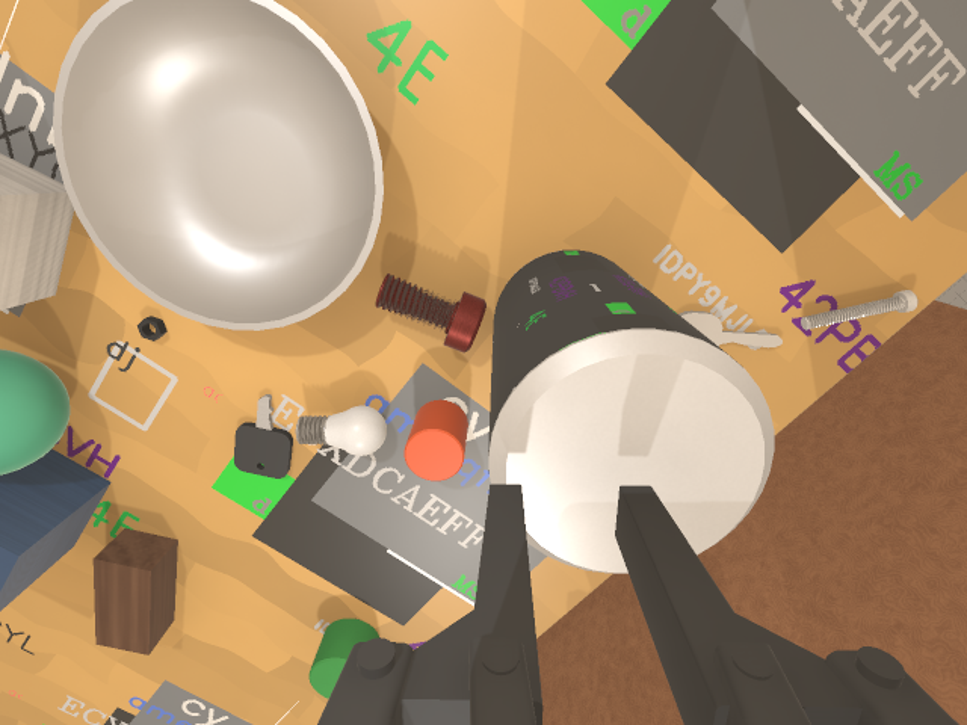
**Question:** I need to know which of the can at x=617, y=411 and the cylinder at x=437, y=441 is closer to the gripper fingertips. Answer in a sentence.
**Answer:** My pick is the can.

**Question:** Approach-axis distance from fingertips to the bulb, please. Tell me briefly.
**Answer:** Still 11.5 centimeters.

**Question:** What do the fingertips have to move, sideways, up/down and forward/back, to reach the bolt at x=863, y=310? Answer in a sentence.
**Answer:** The move is 14.3 centimeters right, 1.7 centimeters up and 12.4 centimeters forward.

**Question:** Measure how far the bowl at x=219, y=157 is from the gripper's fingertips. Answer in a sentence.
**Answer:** The gap is 19.6 centimeters.

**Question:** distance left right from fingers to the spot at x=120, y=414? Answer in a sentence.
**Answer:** My estimate is 20.4 centimeters left.

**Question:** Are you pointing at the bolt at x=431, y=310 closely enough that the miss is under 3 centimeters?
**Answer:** no

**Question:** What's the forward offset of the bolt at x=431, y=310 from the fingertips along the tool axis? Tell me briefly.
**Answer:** Looks like 11.5 centimeters.

